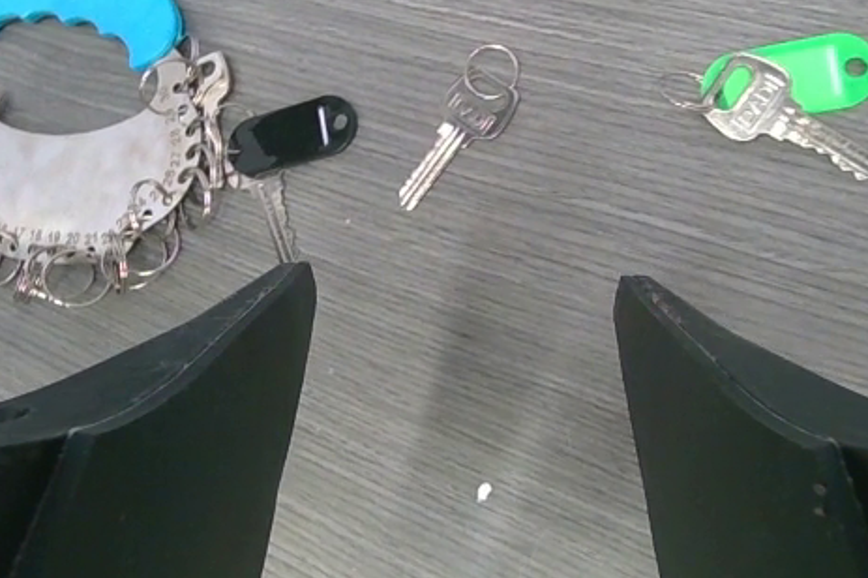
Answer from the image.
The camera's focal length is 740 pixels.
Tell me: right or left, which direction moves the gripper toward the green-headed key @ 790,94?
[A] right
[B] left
A
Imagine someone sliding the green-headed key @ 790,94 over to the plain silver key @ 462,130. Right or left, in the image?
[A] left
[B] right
A
